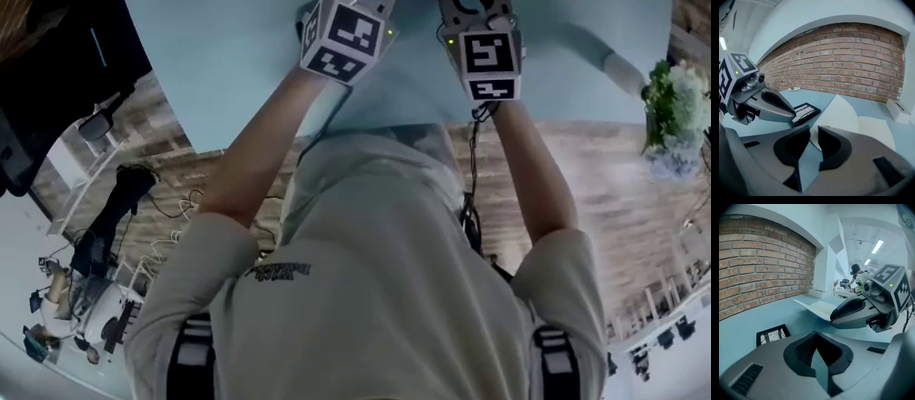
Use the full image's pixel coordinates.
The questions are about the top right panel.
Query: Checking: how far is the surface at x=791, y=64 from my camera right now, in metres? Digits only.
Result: 0.658
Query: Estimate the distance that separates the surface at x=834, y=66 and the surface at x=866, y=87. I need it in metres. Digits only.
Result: 0.330
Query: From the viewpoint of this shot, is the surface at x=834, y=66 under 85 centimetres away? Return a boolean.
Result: True
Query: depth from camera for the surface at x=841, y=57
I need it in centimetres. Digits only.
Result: 42.0
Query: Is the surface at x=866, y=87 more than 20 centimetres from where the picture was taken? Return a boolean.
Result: True
